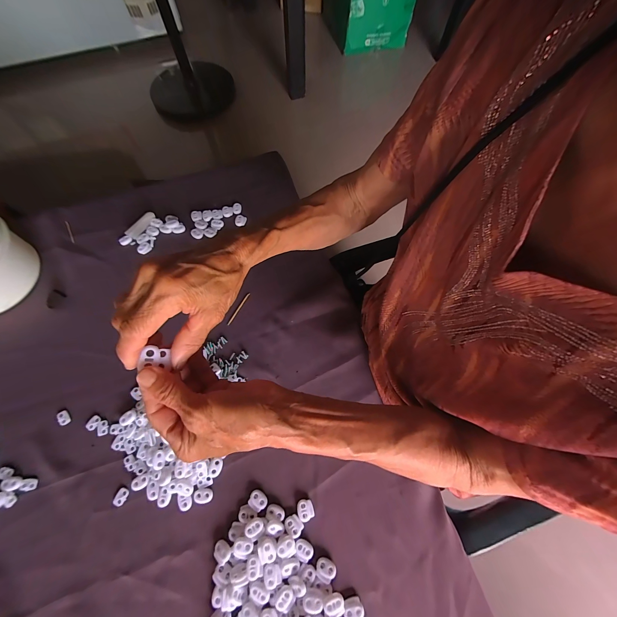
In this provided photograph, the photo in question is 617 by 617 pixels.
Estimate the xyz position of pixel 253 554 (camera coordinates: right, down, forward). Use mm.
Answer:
(-63, 280, 307)

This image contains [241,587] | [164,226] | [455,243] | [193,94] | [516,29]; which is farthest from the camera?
[193,94]

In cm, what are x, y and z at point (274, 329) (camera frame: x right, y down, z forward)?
(-5.4, 3.3, 41.9)

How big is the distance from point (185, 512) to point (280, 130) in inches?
60.50

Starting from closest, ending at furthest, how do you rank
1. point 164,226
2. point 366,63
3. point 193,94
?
1. point 164,226
2. point 193,94
3. point 366,63

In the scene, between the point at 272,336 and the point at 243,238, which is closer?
the point at 243,238

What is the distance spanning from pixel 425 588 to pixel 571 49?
1.569 feet

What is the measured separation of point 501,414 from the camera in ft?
0.661

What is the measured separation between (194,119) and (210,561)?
5.335 ft

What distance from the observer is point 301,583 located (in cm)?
29.8

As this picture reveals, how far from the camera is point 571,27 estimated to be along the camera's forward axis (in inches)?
5.58

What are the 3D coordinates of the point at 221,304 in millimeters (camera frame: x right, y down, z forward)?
(-70, -3, 217)

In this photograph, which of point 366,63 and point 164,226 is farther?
point 366,63

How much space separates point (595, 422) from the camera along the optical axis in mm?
145

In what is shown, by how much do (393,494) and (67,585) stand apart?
15.23 inches

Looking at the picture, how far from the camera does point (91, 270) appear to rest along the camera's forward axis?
0.445m

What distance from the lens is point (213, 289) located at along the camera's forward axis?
20.8 cm

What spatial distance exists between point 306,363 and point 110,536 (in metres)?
0.310

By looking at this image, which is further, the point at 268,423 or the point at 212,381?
the point at 212,381

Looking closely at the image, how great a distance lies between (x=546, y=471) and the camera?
0.178 metres

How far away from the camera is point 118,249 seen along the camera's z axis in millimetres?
469

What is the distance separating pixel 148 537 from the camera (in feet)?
1.044

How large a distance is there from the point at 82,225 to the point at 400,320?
0.562 metres
